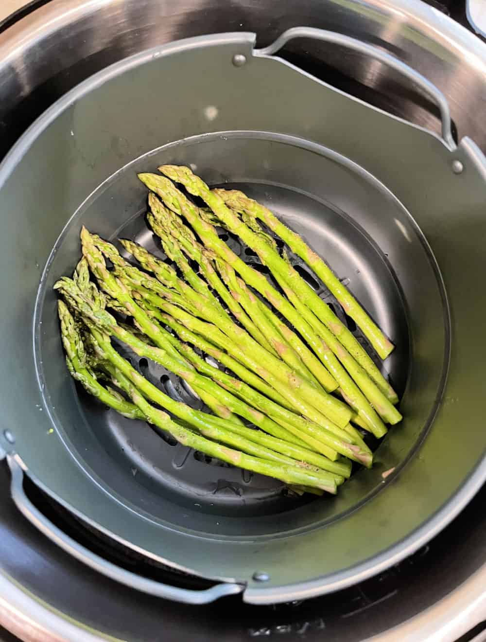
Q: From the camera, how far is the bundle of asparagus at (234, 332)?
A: About 0.311 m from the camera.
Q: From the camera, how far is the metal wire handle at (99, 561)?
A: About 0.238 m from the camera.
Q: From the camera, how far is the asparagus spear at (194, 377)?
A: About 0.306 m from the camera.
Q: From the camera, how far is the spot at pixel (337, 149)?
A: About 0.332 m from the camera.
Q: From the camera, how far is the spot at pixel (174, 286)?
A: About 0.326 m from the camera.
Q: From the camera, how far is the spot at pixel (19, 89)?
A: About 0.264 m from the camera.
